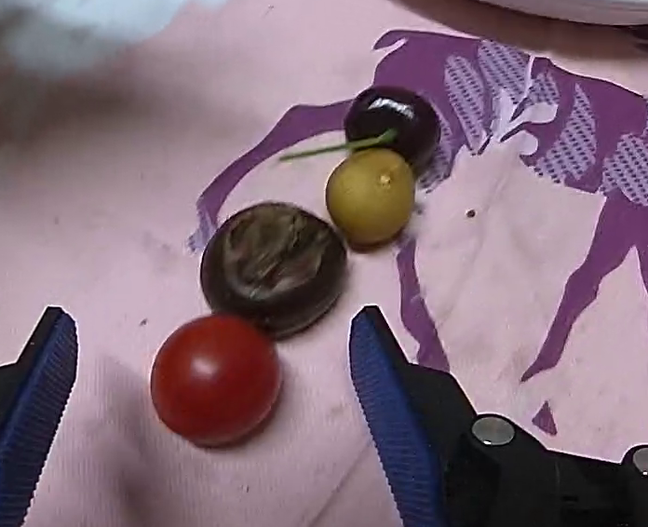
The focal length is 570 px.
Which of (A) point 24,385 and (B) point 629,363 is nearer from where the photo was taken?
(A) point 24,385

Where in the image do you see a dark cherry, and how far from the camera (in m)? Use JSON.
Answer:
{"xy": [391, 122], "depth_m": 0.164}

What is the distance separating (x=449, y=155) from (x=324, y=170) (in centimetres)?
4.2

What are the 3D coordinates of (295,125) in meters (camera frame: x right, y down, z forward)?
(-0.009, -0.047, 0.191)

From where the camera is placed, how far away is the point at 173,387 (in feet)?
0.397

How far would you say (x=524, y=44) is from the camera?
0.208m

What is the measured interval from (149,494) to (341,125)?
13.0 cm

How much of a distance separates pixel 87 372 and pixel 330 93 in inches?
4.88

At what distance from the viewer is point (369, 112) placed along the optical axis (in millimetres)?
166

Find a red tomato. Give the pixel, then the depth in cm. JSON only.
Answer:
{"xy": [217, 380], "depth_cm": 12.0}

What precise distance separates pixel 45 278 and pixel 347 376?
94mm

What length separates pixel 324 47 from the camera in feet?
0.685

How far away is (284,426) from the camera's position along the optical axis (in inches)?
5.55

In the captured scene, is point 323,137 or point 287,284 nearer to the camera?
point 287,284

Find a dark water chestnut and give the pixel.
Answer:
(273, 268)

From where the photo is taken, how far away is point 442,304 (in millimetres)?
158

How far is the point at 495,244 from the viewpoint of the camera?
0.546 ft

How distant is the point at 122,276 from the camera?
16.2 cm

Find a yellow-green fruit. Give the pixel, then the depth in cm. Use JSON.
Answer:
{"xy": [371, 198], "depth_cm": 15.1}

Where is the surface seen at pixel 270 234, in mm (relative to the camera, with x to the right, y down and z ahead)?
(-14, -7, 145)

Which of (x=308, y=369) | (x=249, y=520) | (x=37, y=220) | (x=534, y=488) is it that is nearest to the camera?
(x=534, y=488)
